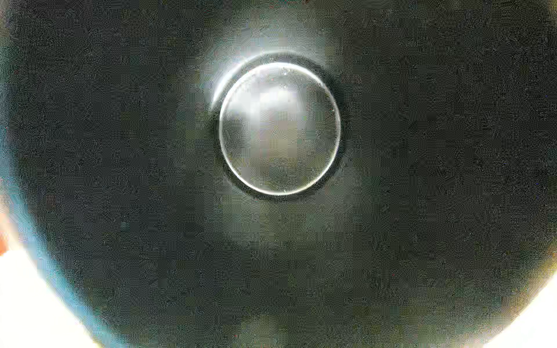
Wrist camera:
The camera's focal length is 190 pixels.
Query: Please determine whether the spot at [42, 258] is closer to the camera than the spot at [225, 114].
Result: yes
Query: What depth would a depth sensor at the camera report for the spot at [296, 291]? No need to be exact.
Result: about 3 inches
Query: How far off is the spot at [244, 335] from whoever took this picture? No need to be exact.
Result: about 2 inches
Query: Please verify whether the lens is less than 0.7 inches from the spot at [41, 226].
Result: no
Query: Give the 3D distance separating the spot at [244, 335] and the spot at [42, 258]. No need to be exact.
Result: about 2 inches
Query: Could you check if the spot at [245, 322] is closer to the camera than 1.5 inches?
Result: no
